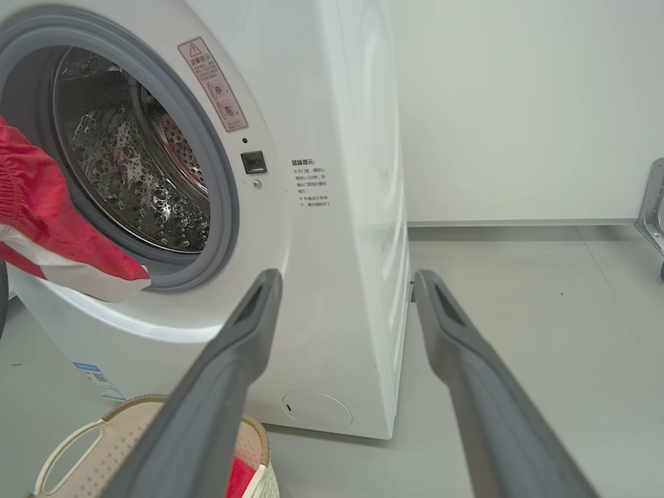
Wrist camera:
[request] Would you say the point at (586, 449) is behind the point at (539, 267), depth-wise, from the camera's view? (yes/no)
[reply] no
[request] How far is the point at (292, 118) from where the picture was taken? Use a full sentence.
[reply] From the viewpoint of this photo, the point at (292, 118) is 27.8cm away.
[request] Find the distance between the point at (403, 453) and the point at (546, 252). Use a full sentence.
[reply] distance from the point at (403, 453) to the point at (546, 252) is roughly 64.7cm
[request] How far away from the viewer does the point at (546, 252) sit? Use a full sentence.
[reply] The point at (546, 252) appears at a camera distance of 86.1cm.
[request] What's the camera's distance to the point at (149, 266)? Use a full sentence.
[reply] Seen from the camera, the point at (149, 266) lies at a depth of 45.9cm.
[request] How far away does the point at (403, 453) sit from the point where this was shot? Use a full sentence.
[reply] The point at (403, 453) sits 49.3cm from the camera.
